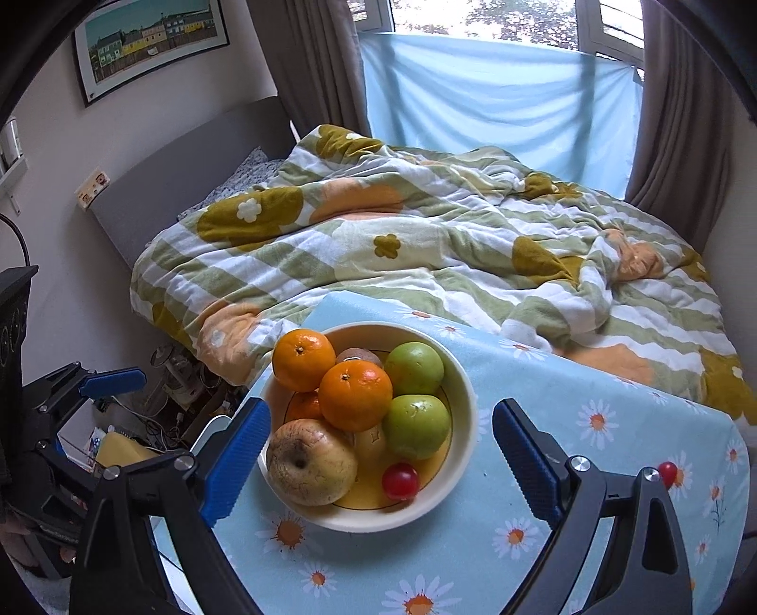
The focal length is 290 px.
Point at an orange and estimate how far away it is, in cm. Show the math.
Location: (356, 389)
Edge pixels: (318, 395), (391, 395)
Apparent size = 391 - 318 = 73 px
Actual size ≈ 5.6 cm
Distance from the camera = focal length × actual size / apparent size = 290 × 5.6 / 73 = 22.2 cm
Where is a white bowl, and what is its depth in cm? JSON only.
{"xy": [374, 336], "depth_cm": 29.9}
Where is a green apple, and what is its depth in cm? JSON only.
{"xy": [416, 424], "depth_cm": 20.8}
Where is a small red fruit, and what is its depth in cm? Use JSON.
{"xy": [400, 481], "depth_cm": 20.0}
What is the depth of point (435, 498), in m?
0.186
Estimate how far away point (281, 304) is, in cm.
66.2
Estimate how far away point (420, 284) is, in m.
0.614
